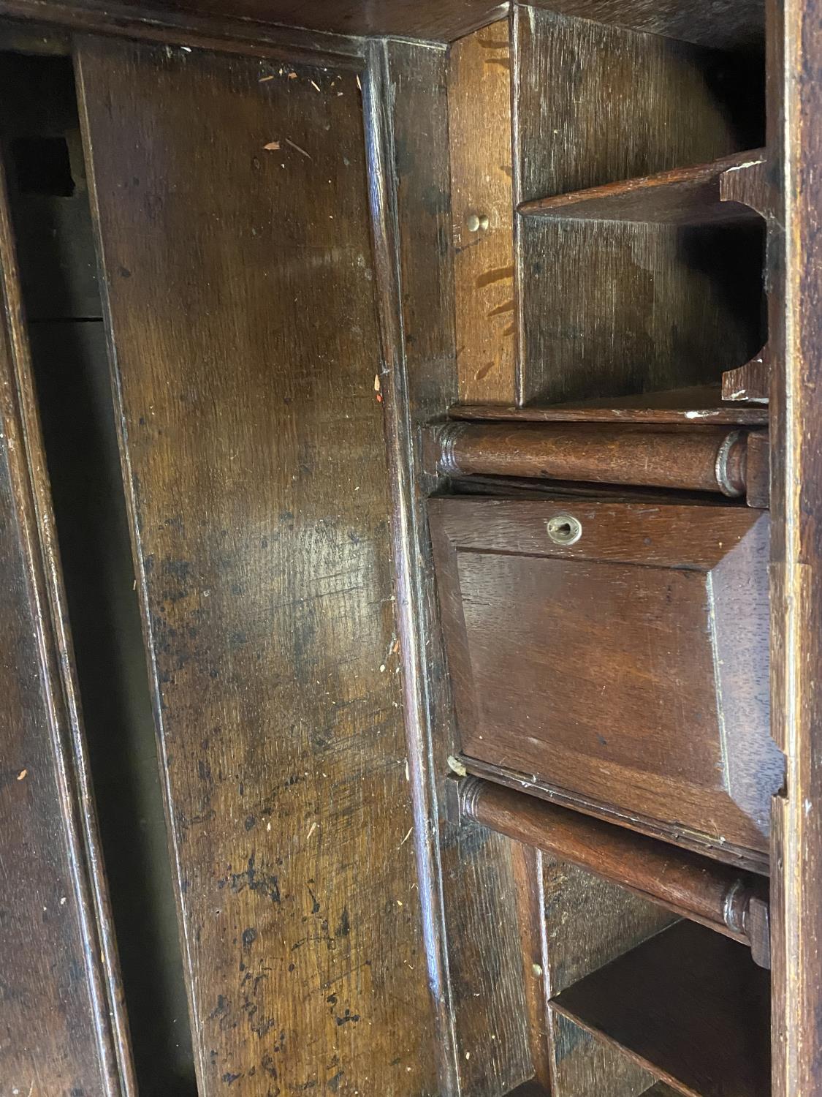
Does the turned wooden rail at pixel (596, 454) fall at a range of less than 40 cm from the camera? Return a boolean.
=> False
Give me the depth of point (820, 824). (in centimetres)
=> 68.3 cm
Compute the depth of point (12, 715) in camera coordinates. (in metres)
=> 0.754 m
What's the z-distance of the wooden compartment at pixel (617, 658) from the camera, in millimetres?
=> 762 mm
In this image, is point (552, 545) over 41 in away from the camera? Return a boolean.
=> False
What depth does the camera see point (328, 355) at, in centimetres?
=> 81.6 cm
